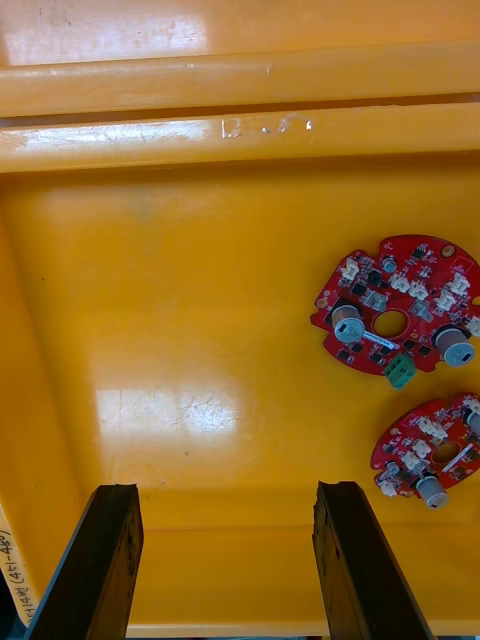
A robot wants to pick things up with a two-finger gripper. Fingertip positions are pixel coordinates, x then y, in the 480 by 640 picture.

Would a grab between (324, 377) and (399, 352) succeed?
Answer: No

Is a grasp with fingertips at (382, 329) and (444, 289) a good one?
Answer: No

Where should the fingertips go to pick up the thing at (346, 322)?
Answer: [[314, 339], [375, 301]]

